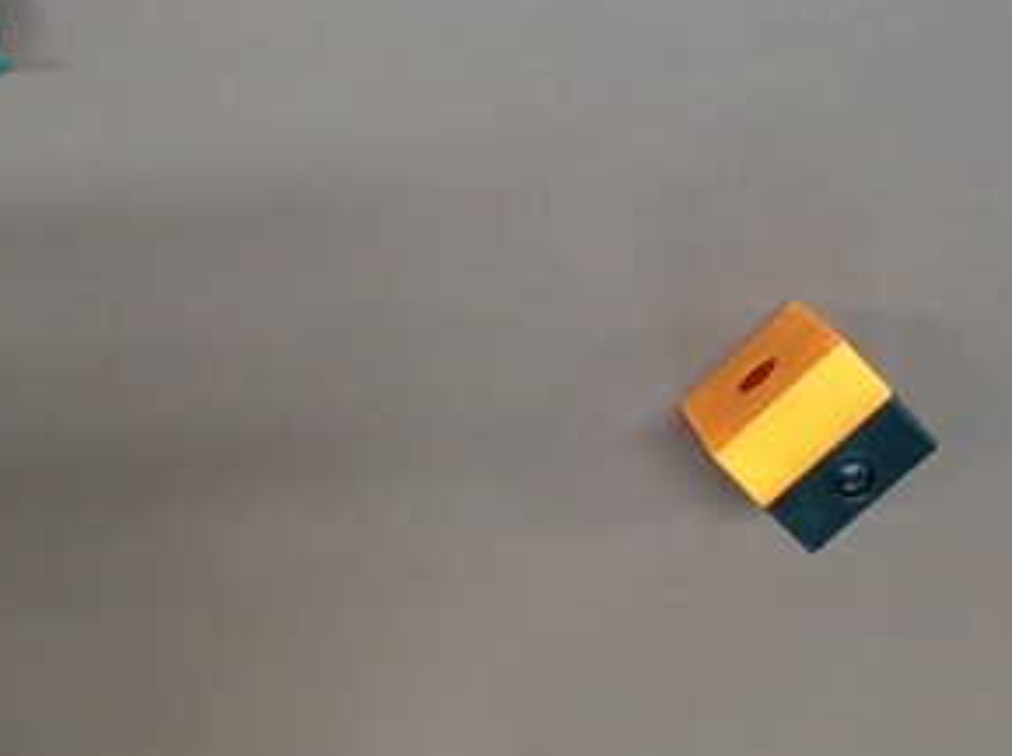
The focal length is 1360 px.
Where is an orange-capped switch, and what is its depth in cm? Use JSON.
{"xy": [796, 414], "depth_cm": 56.0}
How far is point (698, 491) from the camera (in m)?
0.651
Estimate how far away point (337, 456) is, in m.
0.643
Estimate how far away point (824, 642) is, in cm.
67.8
